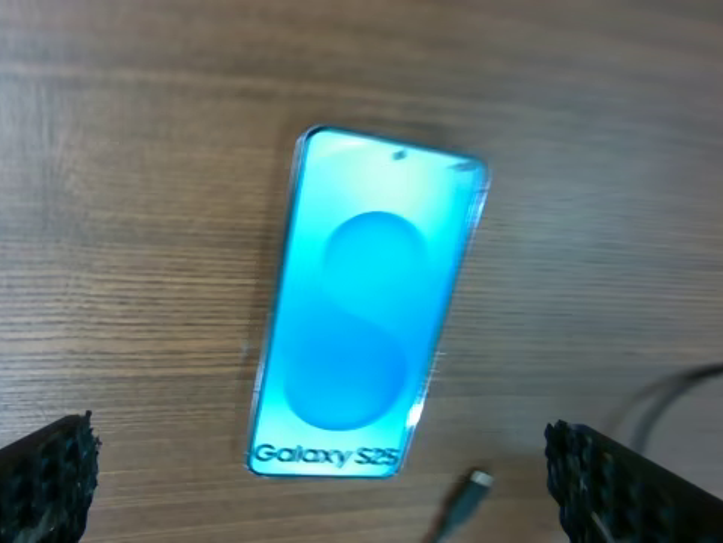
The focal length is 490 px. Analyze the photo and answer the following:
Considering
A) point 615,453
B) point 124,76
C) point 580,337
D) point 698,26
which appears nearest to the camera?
point 615,453

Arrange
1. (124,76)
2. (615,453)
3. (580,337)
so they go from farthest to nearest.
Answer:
(580,337)
(124,76)
(615,453)

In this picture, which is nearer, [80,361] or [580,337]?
[80,361]

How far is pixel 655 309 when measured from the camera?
0.245 m

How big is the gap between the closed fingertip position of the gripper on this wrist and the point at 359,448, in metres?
0.126

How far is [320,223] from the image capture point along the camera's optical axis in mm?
175

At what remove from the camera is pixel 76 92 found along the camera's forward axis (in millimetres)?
147

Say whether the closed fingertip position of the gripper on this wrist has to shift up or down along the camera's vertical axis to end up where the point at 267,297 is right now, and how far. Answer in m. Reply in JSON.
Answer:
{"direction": "up", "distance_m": 0.024}

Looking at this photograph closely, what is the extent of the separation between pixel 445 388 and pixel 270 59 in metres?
0.155

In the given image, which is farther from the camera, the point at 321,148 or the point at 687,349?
the point at 687,349

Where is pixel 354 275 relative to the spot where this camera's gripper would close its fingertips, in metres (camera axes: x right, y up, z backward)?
(0.004, 0.033, -0.090)

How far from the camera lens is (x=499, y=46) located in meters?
0.179

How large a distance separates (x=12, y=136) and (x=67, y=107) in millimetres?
19

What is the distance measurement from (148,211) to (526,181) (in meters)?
0.145

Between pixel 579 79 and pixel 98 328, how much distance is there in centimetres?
20.4

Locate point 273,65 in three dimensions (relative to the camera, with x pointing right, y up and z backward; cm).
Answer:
(-2.9, 6.8, -16.0)

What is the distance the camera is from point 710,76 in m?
0.208

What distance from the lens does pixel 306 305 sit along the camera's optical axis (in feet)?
0.606

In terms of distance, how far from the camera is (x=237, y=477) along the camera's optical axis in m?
0.211

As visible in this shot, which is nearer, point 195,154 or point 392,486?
point 195,154

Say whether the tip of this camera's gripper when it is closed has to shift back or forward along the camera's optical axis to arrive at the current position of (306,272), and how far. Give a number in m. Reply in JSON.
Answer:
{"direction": "forward", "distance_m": 0.085}

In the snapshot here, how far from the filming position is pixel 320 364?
0.640ft

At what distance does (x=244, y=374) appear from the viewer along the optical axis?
0.640 ft

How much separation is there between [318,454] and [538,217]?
0.137 meters

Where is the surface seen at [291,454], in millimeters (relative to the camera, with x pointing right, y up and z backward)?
(-30, -78, -206)

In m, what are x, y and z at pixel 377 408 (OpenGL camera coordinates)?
(0.006, -0.058, -0.209)

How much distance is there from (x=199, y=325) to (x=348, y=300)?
0.058m
